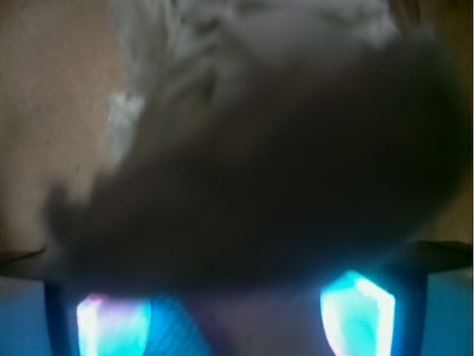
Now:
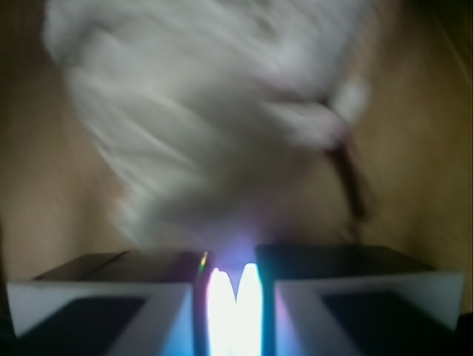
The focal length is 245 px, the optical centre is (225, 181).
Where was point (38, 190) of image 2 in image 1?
out of view
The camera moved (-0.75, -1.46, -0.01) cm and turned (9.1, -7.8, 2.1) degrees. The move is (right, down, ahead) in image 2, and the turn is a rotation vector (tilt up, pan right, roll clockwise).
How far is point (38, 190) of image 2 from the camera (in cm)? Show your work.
Match in image 1: out of view, so can't triangulate
Estimated depth ≈ 6.5 cm
